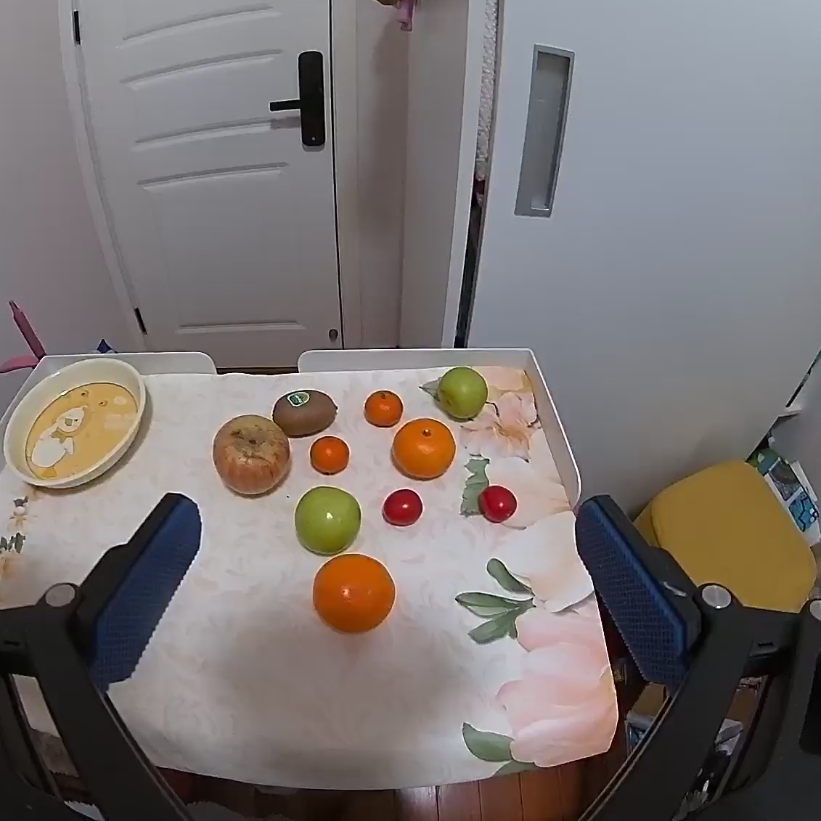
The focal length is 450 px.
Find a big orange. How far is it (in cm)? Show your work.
Pixel: (421, 446)
Opposite edges: (392, 448), (455, 448)
Apparent size = 455 - 392 = 63 px
Actual size ~ 5.8 cm
Distance from the camera = focal length * actual size / apparent size = 450 * 5.8 / 63 = 41.4 cm
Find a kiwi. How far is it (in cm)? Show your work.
Pixel: (304, 413)
Opposite edges: (300, 390), (309, 434)
Apparent size = sqrt((309 - 300)**2 + (434 - 390)**2) = 45 px
Actual size ~ 4.5 cm
Distance from the camera = focal length * actual size / apparent size = 450 * 4.5 / 45 = 45.0 cm
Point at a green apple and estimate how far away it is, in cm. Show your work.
Pixel: (329, 514)
Opposite edges: (295, 520), (360, 520)
Apparent size = 360 - 295 = 65 px
Actual size ~ 5.2 cm
Distance from the camera = focal length * actual size / apparent size = 450 * 5.2 / 65 = 36.0 cm
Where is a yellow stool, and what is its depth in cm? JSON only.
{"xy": [719, 520], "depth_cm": 67.4}
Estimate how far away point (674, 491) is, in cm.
74.0
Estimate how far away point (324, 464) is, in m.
0.404
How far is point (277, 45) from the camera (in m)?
0.906
